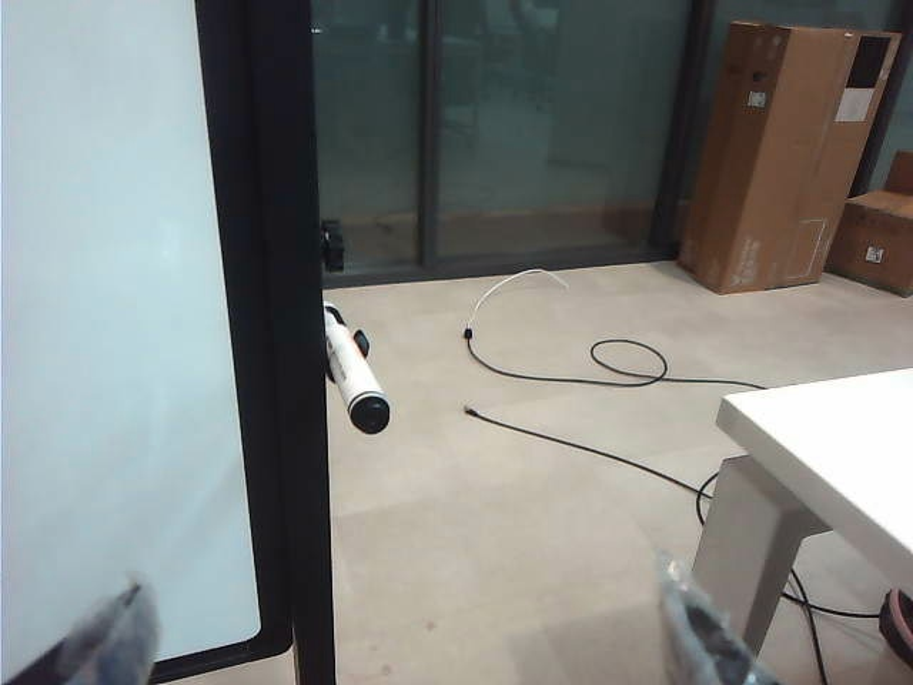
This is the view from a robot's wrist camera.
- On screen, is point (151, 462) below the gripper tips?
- no
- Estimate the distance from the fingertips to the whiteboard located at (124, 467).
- 230 millimeters
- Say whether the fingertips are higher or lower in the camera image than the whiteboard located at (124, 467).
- lower
